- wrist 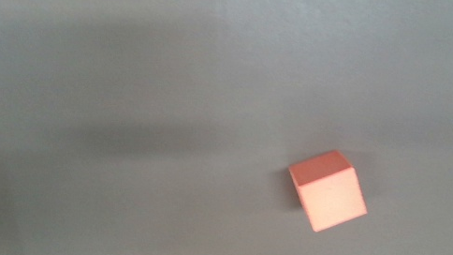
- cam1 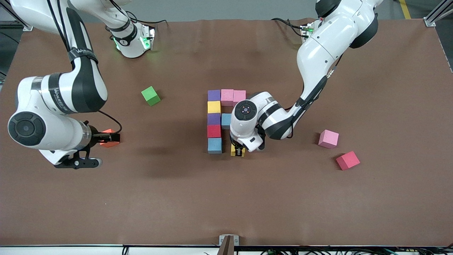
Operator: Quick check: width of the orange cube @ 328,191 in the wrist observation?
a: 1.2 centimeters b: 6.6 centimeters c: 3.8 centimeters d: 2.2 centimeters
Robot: b
